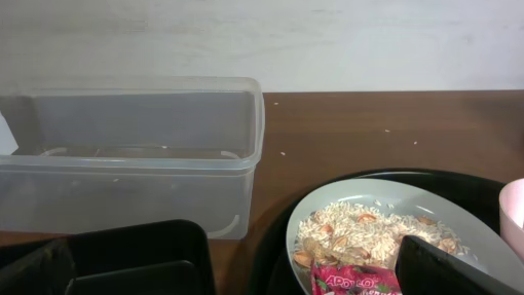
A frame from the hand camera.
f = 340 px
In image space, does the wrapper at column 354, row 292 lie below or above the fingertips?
Below.
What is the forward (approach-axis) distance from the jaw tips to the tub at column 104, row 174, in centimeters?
~15.6 cm.
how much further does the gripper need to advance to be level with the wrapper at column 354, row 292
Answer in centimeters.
~9.1 cm.
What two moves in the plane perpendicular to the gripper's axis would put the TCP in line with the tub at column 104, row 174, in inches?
4.2 in to the left; 2.8 in down.
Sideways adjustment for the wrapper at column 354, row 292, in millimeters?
83 mm to the right.
